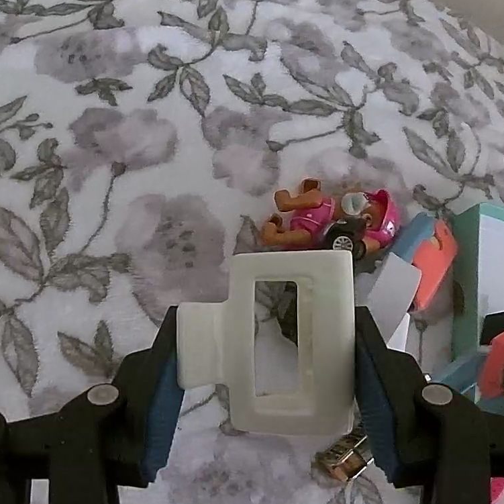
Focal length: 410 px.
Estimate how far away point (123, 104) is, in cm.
24.7
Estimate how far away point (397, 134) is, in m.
0.300
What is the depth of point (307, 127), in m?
0.279
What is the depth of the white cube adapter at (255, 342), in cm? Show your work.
True span ~ 4.6 cm
Endpoints: (177, 342), (354, 342)
Span in the image = 354 - 177 = 177 px
Depth = focal length * true span / span in the image = 410 * 4.6 / 177 = 10.7 cm
